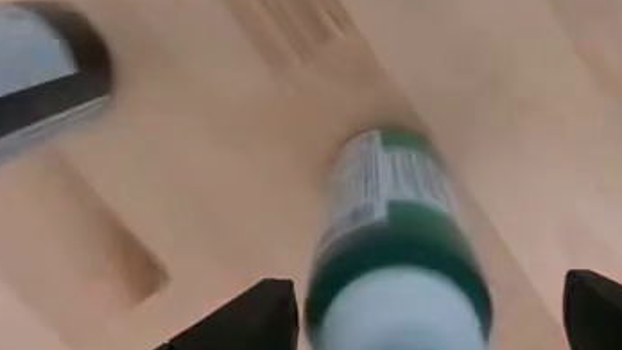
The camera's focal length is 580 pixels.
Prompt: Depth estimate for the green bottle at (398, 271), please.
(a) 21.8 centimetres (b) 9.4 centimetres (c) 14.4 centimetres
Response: (b)

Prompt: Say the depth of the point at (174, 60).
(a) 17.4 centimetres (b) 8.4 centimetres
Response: (a)

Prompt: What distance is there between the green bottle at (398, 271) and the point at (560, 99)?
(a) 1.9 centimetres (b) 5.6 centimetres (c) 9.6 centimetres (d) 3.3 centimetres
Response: (c)

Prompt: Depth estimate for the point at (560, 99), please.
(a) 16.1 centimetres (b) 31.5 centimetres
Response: (a)

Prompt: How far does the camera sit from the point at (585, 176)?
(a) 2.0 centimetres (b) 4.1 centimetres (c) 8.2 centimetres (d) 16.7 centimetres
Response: (d)

